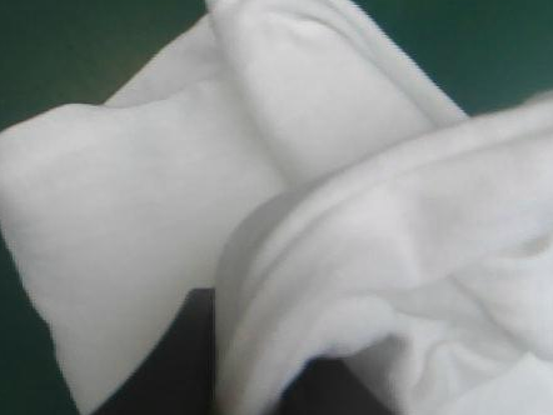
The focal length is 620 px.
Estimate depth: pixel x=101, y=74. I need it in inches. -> ~8.2 in
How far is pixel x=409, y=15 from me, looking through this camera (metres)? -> ~0.194 m
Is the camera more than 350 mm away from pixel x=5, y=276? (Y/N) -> N
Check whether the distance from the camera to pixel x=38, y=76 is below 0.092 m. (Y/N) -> N
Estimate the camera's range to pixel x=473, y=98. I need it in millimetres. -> ~189 mm
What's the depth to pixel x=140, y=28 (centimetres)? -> ~20.7 cm
